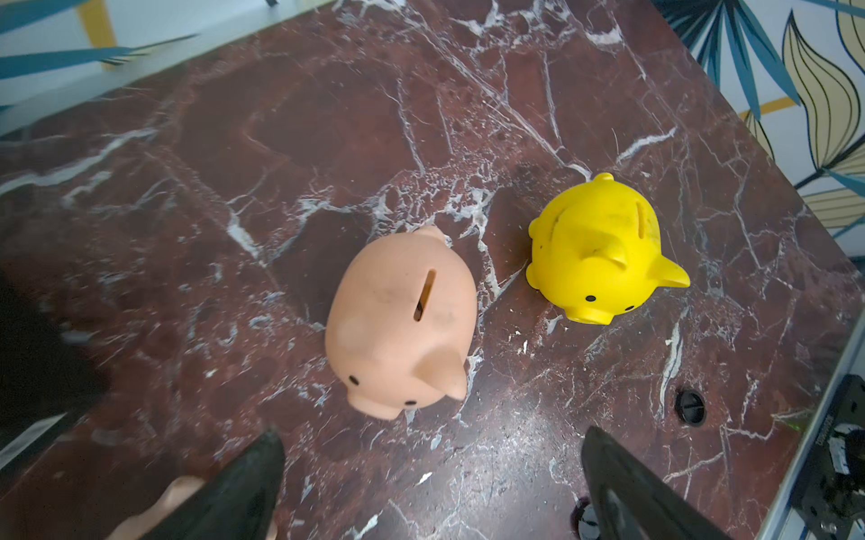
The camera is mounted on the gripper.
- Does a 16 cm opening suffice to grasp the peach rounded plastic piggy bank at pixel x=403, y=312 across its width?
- Yes.
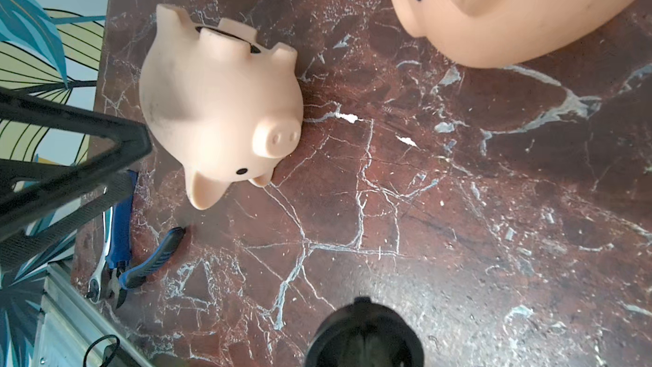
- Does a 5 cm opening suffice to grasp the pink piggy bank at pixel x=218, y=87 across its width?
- No.
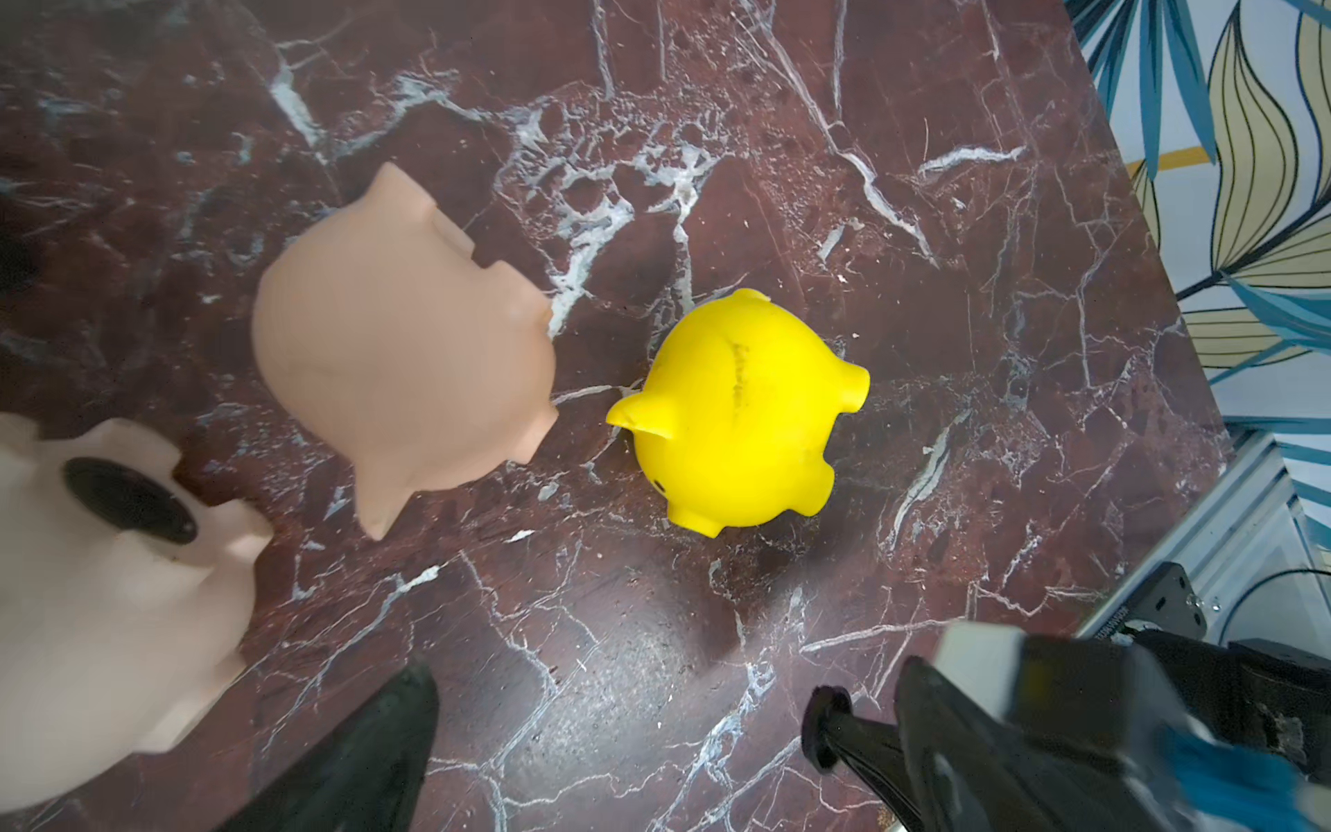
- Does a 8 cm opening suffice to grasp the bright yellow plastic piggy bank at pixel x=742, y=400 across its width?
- No.
